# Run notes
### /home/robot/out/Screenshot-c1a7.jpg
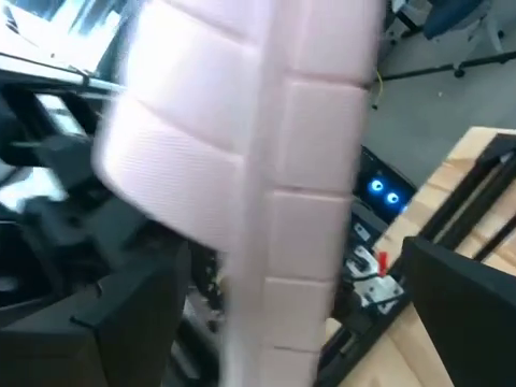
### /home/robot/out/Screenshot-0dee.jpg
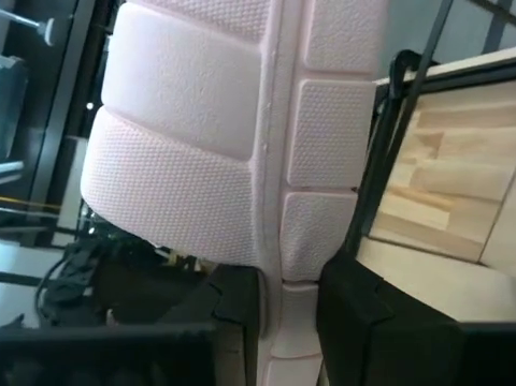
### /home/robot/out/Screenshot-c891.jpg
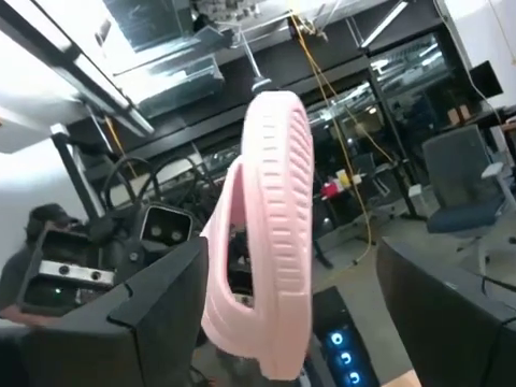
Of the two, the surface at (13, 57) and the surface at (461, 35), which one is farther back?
the surface at (461, 35)
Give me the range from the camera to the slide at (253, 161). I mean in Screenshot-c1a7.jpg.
8.0 centimetres
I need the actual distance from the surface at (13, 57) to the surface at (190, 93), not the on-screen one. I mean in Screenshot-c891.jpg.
195.4 centimetres
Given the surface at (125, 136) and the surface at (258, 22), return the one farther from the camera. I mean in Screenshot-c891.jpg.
the surface at (125, 136)
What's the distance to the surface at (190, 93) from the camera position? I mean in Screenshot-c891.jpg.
448.2 centimetres
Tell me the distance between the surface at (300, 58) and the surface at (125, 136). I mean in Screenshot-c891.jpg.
258.5 centimetres
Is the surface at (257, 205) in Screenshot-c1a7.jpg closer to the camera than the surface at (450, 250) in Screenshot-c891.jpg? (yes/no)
yes
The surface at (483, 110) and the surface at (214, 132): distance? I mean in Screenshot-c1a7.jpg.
247.4 centimetres
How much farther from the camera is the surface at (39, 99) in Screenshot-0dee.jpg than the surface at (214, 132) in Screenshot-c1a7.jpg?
406.3 centimetres
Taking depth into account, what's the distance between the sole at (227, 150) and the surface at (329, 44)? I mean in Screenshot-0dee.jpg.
3.2 centimetres
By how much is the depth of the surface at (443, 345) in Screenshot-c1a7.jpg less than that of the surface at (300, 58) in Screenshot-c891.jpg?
465.1 centimetres
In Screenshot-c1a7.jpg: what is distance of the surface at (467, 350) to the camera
7.6 centimetres
